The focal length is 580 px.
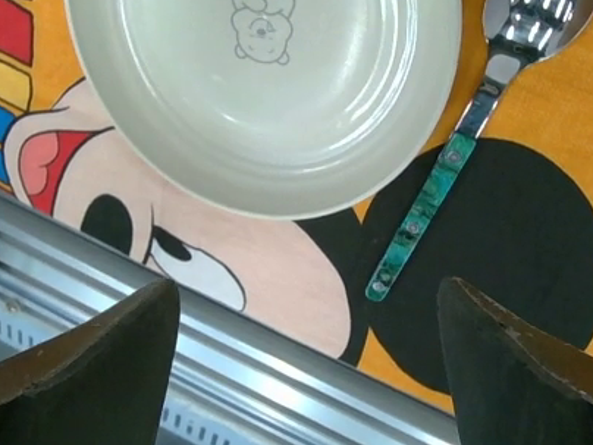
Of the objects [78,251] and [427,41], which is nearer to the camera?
[427,41]

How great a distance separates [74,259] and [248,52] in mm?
225

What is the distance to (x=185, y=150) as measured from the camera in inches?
12.79

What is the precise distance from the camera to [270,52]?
28.8cm

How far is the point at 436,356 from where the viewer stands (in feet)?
1.117

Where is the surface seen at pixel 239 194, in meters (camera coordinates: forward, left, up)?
(0.318, 0.031, 0.015)

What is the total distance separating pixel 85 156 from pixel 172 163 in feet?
0.268

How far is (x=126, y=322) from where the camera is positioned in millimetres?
112

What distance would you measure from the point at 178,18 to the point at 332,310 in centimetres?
18.9

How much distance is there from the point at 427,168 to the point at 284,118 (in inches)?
3.12

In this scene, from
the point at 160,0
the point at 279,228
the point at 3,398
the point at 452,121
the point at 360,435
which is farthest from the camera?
the point at 360,435

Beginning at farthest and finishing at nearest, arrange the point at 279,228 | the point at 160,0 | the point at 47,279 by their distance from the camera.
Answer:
the point at 47,279 → the point at 279,228 → the point at 160,0

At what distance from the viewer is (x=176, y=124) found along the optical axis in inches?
12.74

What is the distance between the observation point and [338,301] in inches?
13.76

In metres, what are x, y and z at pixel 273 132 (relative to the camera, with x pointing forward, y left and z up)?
(0.309, 0.012, 0.048)

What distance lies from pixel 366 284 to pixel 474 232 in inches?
2.88

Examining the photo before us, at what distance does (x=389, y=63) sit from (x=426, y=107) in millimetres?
29

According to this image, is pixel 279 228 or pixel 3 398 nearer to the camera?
pixel 3 398

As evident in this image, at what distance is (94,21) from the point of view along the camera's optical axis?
0.981 feet

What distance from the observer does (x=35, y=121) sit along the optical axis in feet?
1.222

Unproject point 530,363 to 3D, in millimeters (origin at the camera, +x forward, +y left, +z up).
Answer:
(90, -37, -22)

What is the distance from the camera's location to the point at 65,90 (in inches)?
13.85

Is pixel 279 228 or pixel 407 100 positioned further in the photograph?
pixel 279 228
